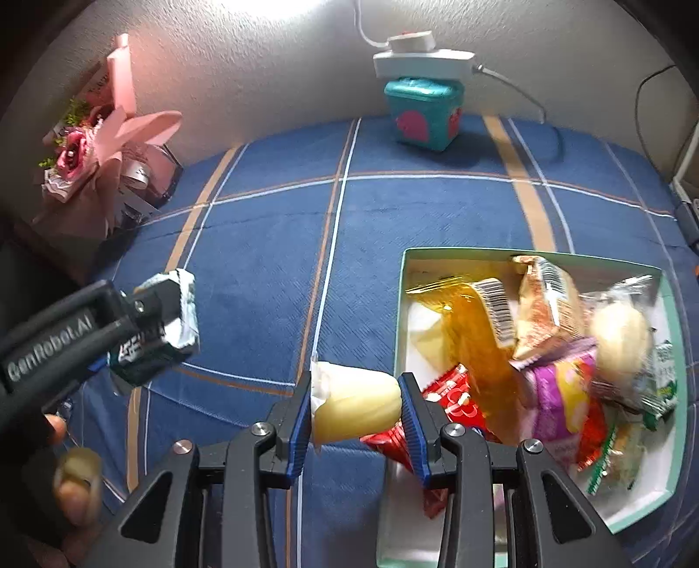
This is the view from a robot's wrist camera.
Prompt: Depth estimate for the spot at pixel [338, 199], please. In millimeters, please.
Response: ~274 millimeters

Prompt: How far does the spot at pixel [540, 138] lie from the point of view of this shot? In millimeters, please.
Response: ~260 millimeters

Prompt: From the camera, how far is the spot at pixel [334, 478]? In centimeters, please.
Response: ~17.3 centimeters

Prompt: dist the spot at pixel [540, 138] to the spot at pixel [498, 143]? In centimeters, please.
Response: ~8.5 centimeters

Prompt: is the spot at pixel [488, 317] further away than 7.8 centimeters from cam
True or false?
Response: True

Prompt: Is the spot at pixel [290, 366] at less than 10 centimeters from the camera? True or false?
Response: False

